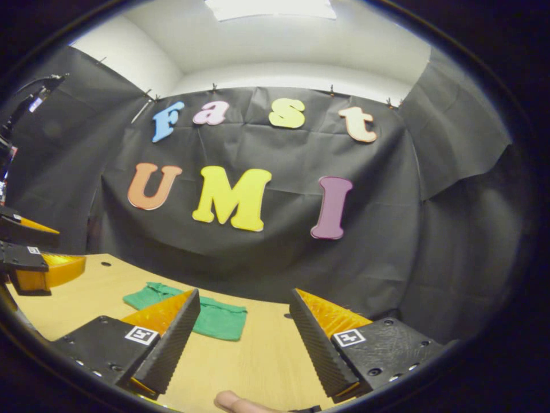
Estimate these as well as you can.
Operator: So how far away from us is point <274, 119> in this picture?
Robot: Depth: 35.4 in.
Operator: the depth at point <137, 303>?
Robot: Roughly 14.6 in from the viewpoint.
Operator: Identify whichever of point <168, 106> and point <385, 144> lies farther from the camera.
Robot: Point <168, 106>.
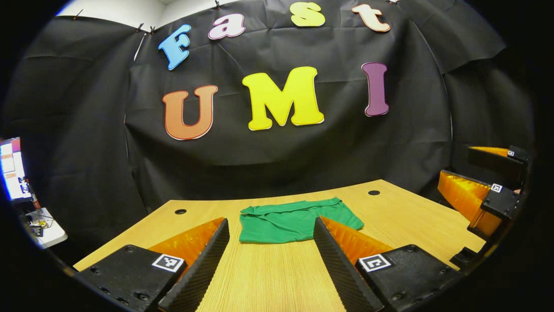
Operator: So how far away from us is point <394, 115> in this picture?
Robot: Depth: 26.5 in.
Operator: the depth at point <255, 184>?
Robot: Roughly 29.6 in from the viewpoint.
Operator: Identify whichever of point <250, 163> and point <236, 249> lies farther from the camera.
Robot: Point <250, 163>.
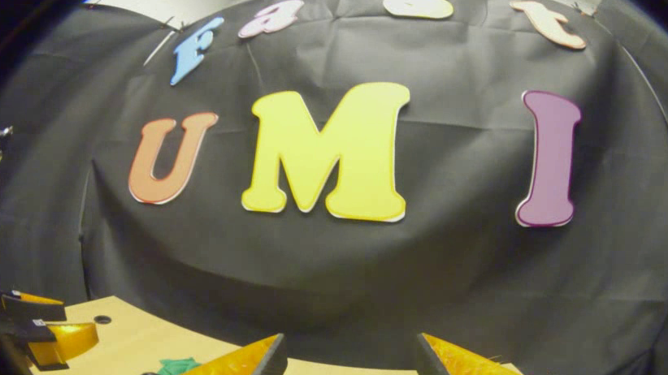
Operator: So how far away from us is point <307, 244> in this picture?
Robot: Depth: 18.7 in.
Operator: the depth at point <478, 73>?
Robot: Roughly 17.5 in from the viewpoint.
Operator: Identify whichever of point <319, 58> and point <442, 131> lies farther from the camera.
Robot: Point <319, 58>.
